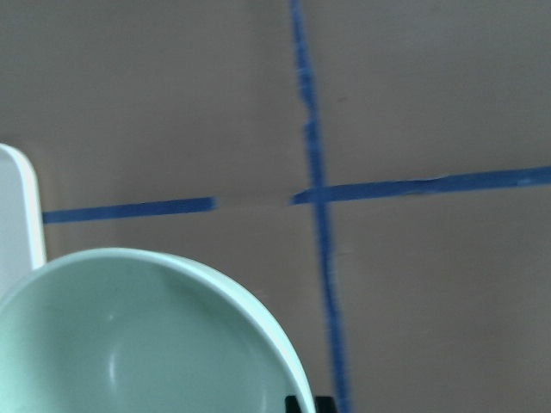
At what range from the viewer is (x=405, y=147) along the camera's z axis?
237mm

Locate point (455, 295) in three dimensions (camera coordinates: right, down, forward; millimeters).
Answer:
(104, 53, 232)

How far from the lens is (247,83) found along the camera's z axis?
26.3 cm

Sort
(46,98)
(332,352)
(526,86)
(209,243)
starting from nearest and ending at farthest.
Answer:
1. (526,86)
2. (332,352)
3. (209,243)
4. (46,98)

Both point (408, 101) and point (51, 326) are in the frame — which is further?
point (408, 101)

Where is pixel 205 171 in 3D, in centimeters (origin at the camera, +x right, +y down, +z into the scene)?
(-4.9, -2.3, 27.5)

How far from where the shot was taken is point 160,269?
184mm

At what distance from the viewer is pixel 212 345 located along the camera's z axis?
188mm

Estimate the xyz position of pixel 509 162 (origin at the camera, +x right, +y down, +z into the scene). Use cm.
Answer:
(13.0, -2.4, 22.2)

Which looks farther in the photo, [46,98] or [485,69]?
[46,98]

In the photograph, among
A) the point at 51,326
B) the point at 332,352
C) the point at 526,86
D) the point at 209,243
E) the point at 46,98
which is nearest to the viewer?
the point at 51,326

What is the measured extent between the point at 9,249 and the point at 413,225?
0.31m

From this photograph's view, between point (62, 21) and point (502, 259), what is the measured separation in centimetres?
34.9

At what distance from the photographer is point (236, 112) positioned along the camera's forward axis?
266mm

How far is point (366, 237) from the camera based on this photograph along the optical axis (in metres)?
0.24

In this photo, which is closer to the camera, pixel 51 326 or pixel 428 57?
pixel 51 326

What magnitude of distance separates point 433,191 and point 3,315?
0.23 metres

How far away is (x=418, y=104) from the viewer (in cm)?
23.4

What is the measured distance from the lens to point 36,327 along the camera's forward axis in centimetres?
18.2

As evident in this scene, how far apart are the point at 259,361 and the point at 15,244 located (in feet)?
0.82

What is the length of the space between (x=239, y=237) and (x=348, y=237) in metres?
0.07

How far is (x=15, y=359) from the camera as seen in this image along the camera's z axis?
0.591ft

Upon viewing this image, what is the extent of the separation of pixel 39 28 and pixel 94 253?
23.5 centimetres
